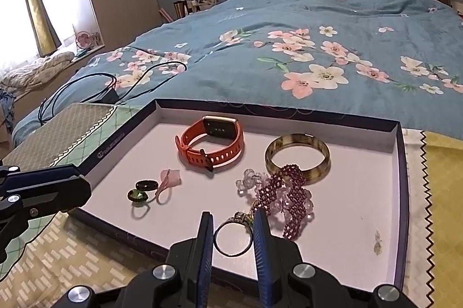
Prompt: The orange watch — how wide is it in reality? In inches, please. Tell me briefly.
Response: 2.6 inches wide.

Prompt: How far off is the orange watch from whoever took this picture? In inches, please. Tell me briefly.
Response: Close to 11.8 inches.

